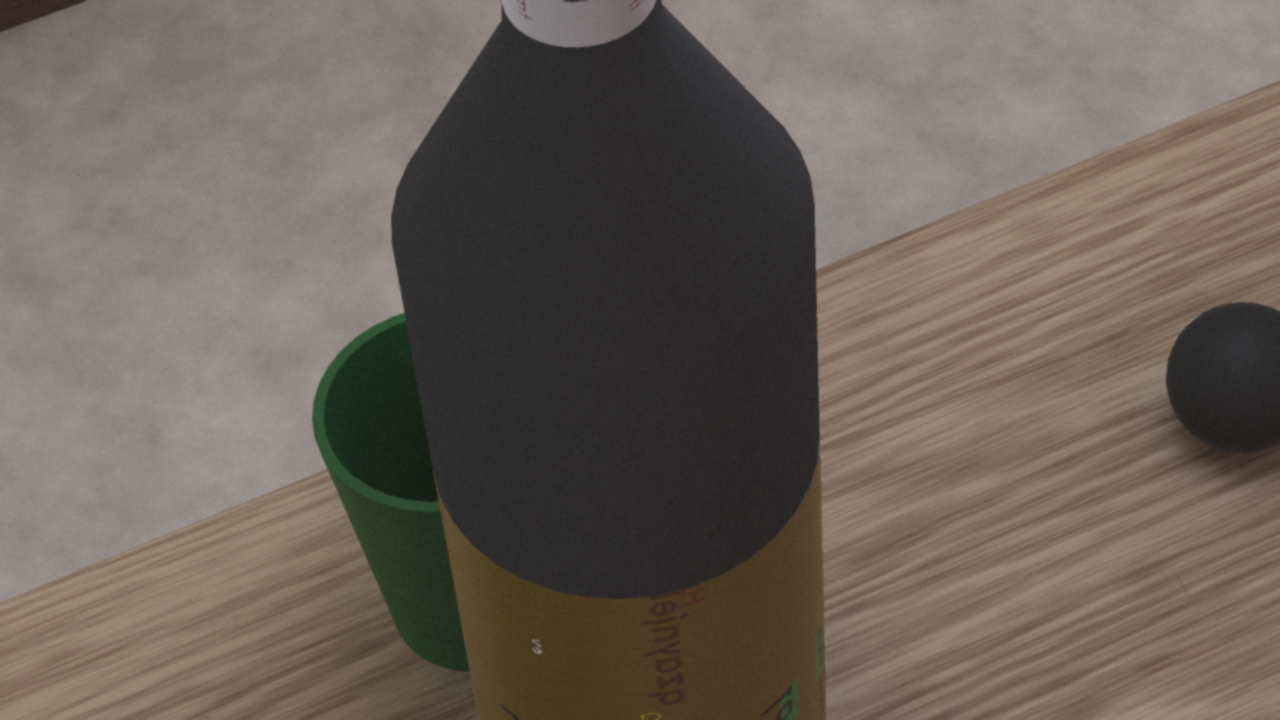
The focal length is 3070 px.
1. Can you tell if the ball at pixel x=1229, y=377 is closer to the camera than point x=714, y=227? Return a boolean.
false
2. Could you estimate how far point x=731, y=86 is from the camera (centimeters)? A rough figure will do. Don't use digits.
sixty-two centimetres
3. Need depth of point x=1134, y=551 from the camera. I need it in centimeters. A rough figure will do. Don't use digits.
eighty-six centimetres
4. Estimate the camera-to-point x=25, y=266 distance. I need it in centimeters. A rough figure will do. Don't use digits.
two hundred nineteen centimetres
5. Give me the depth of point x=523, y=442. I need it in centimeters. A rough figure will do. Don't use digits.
sixty-three centimetres
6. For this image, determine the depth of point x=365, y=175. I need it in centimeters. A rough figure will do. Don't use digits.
two hundred twenty-three centimetres
